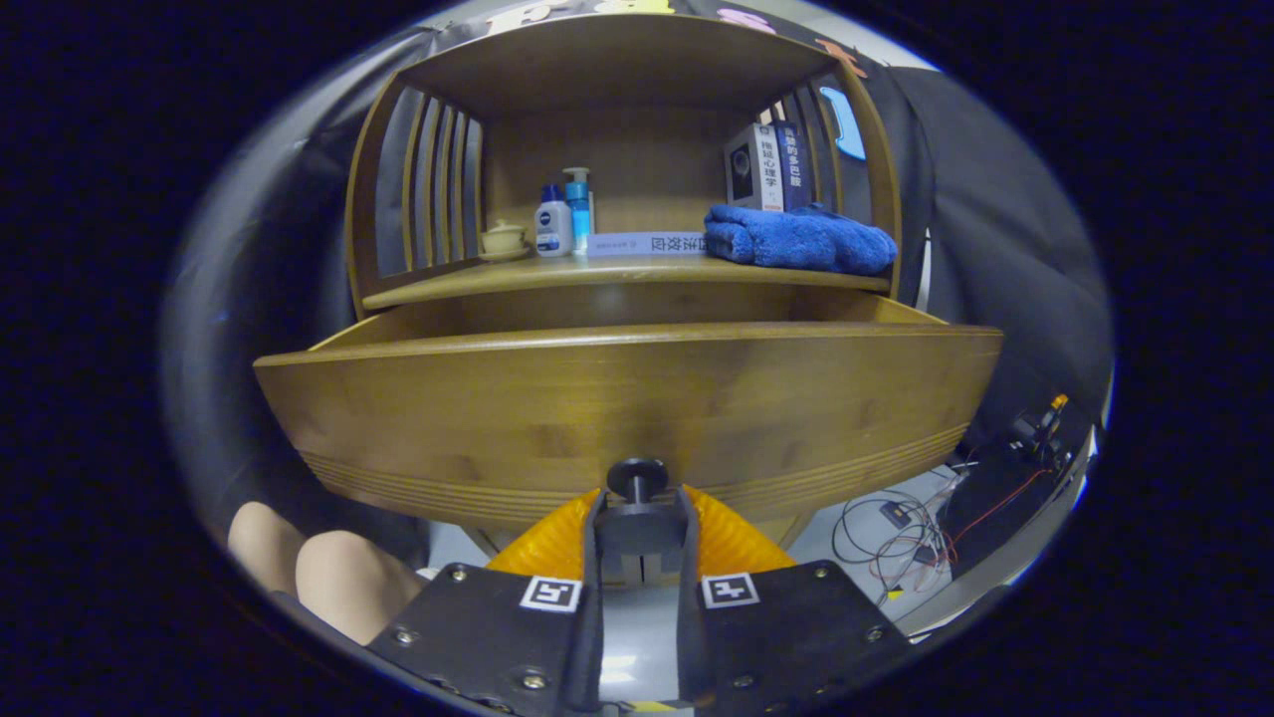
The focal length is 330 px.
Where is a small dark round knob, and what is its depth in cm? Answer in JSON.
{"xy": [639, 474], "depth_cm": 13.6}
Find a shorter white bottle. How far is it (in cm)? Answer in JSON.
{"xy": [554, 237], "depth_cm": 44.5}
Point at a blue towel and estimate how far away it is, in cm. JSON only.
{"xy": [807, 237], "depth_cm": 22.8}
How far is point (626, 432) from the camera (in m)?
0.131
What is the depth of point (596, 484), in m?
0.141
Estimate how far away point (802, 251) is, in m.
0.233
